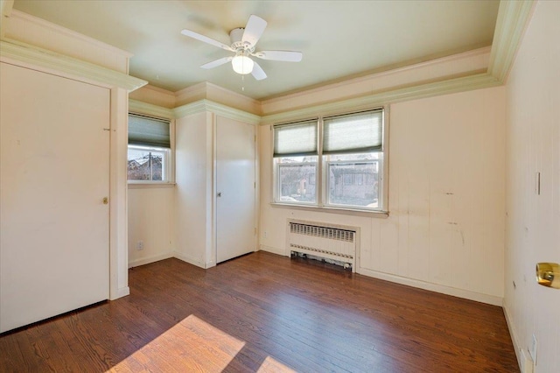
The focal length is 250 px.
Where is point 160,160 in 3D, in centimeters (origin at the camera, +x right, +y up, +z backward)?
(-183, 39, -389)

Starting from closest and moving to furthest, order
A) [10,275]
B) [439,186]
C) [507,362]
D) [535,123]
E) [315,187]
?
[535,123], [507,362], [10,275], [439,186], [315,187]

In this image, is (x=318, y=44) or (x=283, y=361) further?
(x=318, y=44)

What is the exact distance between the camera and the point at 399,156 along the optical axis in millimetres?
3076

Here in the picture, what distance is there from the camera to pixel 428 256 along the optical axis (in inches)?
114

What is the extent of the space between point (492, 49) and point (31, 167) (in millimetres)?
3927

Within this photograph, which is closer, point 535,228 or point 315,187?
point 535,228

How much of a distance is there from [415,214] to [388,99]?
4.67 feet

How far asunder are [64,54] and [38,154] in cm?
93

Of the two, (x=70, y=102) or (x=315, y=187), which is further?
(x=315, y=187)

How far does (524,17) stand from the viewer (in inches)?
61.5

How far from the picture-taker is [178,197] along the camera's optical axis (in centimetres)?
395

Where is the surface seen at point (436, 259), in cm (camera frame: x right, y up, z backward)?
(174, -82, -284)

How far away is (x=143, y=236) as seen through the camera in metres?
3.68

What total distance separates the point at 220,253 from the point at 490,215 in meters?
3.30

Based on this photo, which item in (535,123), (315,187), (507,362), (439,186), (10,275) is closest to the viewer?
(535,123)

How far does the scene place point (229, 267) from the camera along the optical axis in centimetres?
362

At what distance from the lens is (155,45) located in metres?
2.58

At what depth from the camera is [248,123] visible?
4.20 meters

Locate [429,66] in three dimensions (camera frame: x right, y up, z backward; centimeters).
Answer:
(170, 137, -291)

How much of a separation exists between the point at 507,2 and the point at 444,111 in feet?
4.45

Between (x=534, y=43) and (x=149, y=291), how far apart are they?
3777mm

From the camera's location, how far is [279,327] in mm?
2186
